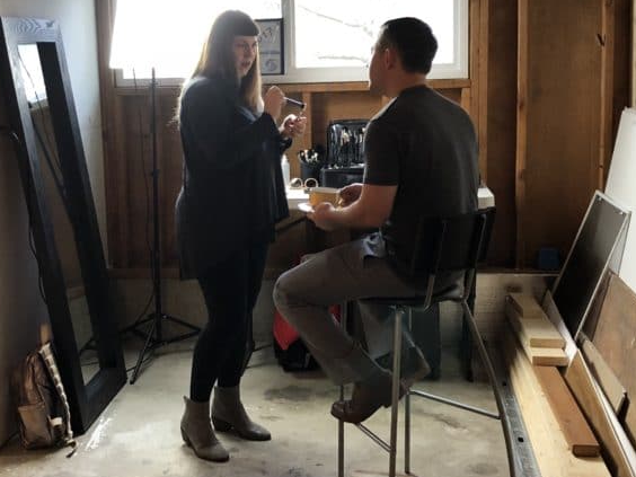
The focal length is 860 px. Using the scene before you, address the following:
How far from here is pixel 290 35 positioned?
414cm

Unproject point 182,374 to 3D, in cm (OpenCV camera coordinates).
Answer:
(-61, 61, 391)

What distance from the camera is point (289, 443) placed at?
10.6 ft

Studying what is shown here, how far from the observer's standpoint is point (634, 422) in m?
2.81

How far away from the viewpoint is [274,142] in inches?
116

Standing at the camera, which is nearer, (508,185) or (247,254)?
(247,254)

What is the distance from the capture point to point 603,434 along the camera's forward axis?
2.83m

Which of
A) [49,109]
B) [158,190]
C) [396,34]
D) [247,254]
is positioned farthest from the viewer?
[158,190]

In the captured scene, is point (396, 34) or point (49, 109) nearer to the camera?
point (396, 34)

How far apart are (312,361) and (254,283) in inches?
39.7

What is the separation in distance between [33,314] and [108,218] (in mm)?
1064

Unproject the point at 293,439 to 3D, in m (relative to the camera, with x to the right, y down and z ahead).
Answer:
(-0.09, 0.75, 3.27)

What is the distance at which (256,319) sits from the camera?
4.41 metres

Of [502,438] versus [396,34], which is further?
[502,438]

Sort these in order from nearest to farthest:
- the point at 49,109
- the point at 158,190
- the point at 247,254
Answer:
1. the point at 247,254
2. the point at 49,109
3. the point at 158,190

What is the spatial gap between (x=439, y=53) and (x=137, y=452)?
89.7 inches

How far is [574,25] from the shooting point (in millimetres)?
4022

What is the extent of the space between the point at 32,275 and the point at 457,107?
6.05 ft

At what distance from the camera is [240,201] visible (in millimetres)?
2879

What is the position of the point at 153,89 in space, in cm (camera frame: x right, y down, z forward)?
(-76, -69, 397)

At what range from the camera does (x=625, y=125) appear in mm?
3840

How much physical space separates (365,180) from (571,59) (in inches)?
80.0

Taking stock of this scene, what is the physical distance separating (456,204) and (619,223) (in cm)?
137
